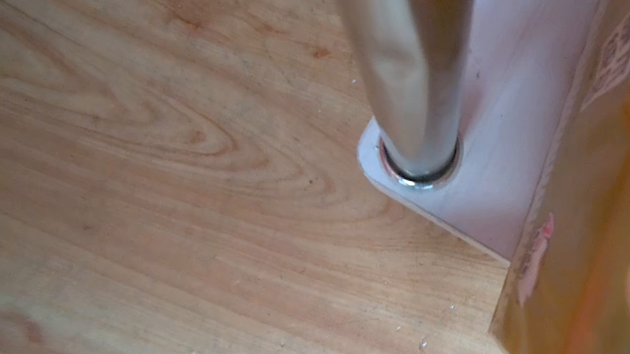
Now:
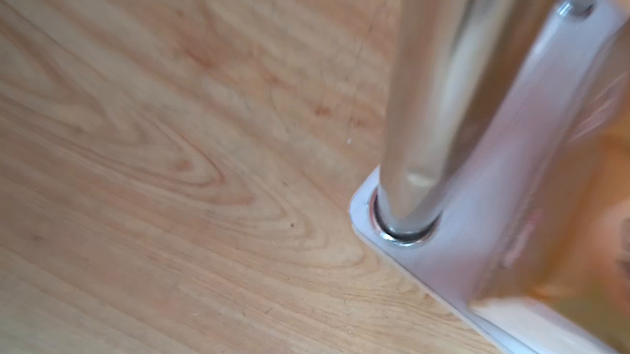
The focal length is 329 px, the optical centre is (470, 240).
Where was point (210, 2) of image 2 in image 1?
out of view
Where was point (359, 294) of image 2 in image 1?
[390, 243]
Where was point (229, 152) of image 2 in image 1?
[236, 114]
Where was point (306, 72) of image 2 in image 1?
[297, 11]
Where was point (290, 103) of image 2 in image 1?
[286, 50]
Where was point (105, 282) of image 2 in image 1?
[152, 261]
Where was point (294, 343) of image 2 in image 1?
[333, 299]
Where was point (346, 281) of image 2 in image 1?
[374, 232]
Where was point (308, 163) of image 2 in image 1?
[316, 113]
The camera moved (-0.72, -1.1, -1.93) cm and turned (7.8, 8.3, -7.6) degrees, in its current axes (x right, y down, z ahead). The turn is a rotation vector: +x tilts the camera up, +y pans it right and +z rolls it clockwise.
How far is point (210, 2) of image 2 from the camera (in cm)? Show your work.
Match in image 1: out of view, so can't triangulate
Depth by eye ≈ 19.6 cm
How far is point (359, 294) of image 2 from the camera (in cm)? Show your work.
Match in image 1: (390, 243)
Lens distortion: small
Without the rotation = (390, 243) rotated by (-7.8, -8.3, 7.6) degrees = (334, 275)
Disparity in x = 334 − 359 = -25 px
Pixels from centre = 334 − 470 = -136 px
Depth = (focal length × move right − pixels from centre × move ahead) / disparity = (329 × (-0.72) − (-136) × (-1.93)) / (-25) = (-236.88 − 262.48) / (-25) = -499.36 / (-25) = 20.0 cm
